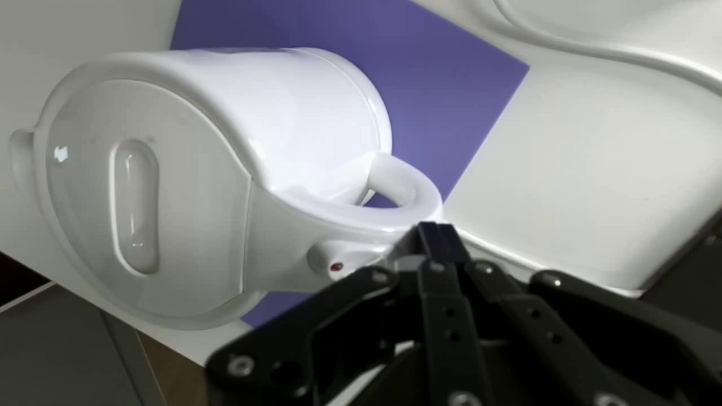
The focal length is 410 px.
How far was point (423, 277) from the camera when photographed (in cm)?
12.2

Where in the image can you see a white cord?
(609, 51)

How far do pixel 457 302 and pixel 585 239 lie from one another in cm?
24.1

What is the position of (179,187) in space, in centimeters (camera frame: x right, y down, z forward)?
(-7.1, -0.7, 16.0)

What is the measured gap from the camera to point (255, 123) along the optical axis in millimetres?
158

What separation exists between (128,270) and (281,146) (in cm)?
9.0

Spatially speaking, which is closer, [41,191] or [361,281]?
[361,281]

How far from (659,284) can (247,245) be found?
282mm

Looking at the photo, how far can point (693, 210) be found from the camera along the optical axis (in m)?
0.274

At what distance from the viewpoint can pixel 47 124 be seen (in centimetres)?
17.4

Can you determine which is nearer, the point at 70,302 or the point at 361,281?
the point at 361,281

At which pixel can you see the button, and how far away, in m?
(344, 256), 0.158 m

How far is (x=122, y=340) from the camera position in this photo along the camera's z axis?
5.060 ft

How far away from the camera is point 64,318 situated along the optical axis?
134.2 centimetres

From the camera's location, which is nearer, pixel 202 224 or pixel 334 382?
pixel 334 382

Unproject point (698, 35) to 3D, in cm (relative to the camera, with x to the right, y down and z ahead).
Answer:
(19.8, -10.0, 24.5)

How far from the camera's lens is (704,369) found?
0.088 m

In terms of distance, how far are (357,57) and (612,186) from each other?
0.657ft

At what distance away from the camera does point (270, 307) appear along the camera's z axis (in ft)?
1.307
